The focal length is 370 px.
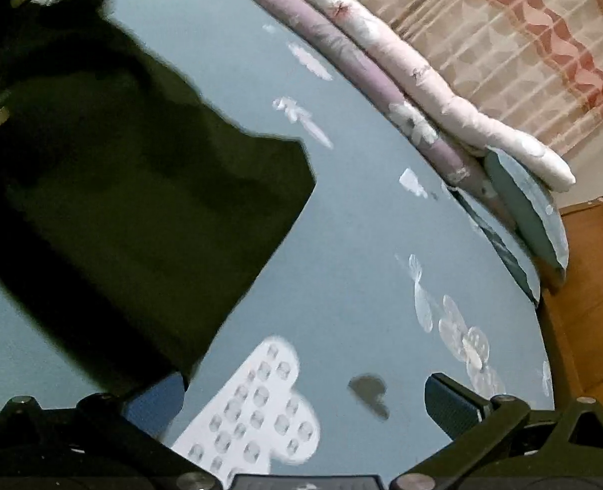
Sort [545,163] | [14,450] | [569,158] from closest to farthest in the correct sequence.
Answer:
[14,450]
[545,163]
[569,158]

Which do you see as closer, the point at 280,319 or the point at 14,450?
the point at 14,450

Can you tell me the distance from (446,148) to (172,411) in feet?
3.47

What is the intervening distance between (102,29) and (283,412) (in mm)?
278

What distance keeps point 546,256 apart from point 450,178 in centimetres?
37.5

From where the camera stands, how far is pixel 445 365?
0.36m

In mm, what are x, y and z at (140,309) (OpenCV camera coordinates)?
(-81, 31, 173)

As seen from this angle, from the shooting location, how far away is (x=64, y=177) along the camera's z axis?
0.593 ft

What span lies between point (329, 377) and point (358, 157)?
0.41 meters

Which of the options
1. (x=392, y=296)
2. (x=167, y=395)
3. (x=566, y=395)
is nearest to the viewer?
(x=167, y=395)

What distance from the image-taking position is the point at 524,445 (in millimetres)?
70

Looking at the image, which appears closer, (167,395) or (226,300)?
(167,395)

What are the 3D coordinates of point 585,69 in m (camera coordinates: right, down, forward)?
(1.836, -1.232, 1.711)

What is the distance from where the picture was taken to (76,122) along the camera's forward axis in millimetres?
186

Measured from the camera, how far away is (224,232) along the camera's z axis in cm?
24.5

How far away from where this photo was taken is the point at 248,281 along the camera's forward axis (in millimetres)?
240

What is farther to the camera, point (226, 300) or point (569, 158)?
point (569, 158)

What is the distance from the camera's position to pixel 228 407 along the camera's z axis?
18.5 centimetres

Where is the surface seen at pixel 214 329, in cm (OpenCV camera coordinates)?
(-4.8, 4.6, 19.8)

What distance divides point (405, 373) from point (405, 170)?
0.52 m

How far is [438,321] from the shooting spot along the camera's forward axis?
1.378ft

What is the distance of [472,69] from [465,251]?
6.473ft

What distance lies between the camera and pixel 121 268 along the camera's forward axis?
0.590ft
